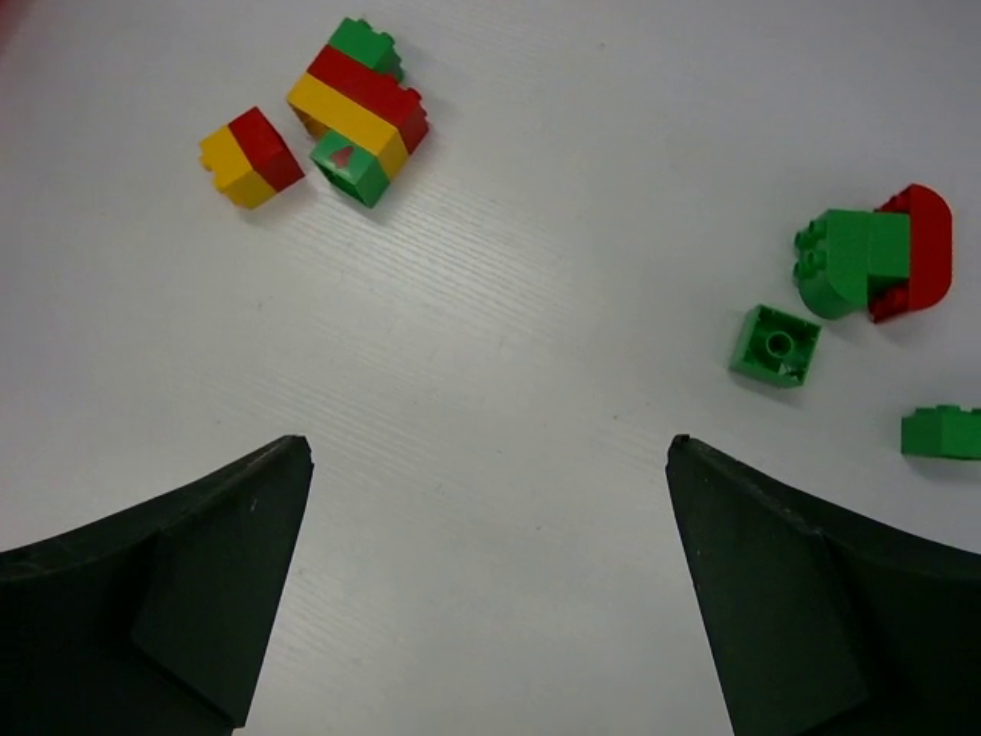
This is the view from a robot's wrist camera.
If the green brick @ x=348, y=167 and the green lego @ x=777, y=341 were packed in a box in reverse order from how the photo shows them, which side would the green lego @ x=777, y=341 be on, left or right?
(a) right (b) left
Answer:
(b) left
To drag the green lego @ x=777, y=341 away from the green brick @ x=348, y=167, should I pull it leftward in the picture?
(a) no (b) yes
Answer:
(a) no
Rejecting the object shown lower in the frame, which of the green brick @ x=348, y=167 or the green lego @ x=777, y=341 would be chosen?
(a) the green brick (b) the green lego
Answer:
(a) the green brick
